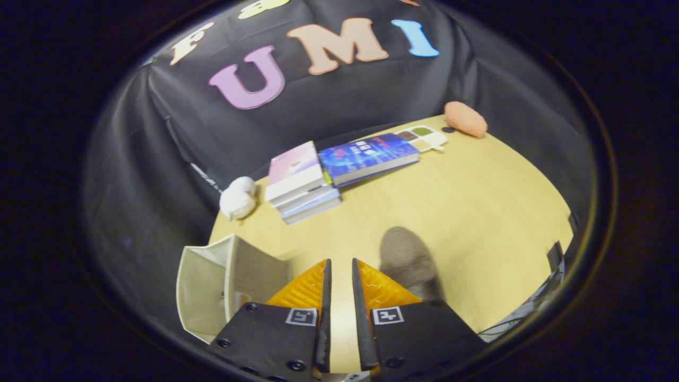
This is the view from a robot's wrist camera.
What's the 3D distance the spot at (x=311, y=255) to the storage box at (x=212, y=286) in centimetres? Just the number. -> 27.1
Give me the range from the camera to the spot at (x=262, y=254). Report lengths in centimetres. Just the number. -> 28.1
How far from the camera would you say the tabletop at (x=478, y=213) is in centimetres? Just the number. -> 30.5
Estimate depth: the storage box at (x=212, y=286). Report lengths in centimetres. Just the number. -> 26.1
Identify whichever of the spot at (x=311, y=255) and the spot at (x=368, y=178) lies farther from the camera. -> spot at (x=368, y=178)
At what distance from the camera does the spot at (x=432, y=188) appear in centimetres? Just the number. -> 40.0
